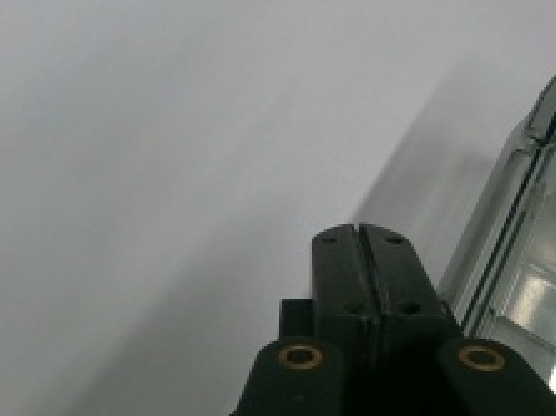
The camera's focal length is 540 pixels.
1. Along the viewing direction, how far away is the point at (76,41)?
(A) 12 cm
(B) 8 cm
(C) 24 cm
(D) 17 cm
(D) 17 cm
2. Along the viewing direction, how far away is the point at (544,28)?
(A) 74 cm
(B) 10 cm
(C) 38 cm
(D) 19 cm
(D) 19 cm
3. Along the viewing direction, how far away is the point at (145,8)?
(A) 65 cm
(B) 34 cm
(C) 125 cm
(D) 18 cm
(D) 18 cm
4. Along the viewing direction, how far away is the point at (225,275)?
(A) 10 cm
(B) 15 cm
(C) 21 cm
(B) 15 cm
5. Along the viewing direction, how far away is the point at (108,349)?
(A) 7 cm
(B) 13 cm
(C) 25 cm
(B) 13 cm
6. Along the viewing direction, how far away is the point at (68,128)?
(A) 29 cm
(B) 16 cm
(B) 16 cm
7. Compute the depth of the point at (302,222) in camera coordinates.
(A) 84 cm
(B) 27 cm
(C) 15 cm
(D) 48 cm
(C) 15 cm
